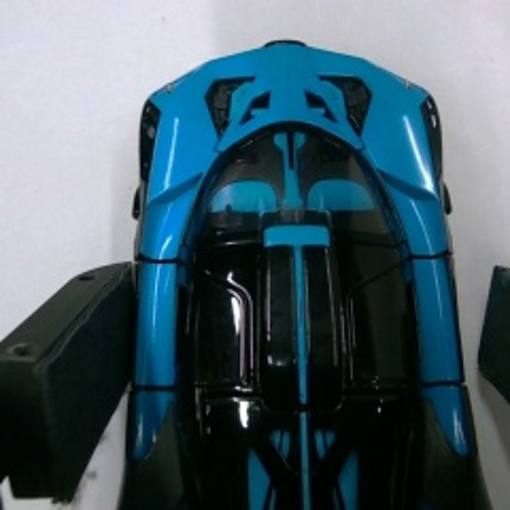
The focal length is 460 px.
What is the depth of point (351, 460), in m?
0.070
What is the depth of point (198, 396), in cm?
7.3
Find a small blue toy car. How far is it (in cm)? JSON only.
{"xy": [298, 409], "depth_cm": 7.0}
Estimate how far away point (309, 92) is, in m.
0.091
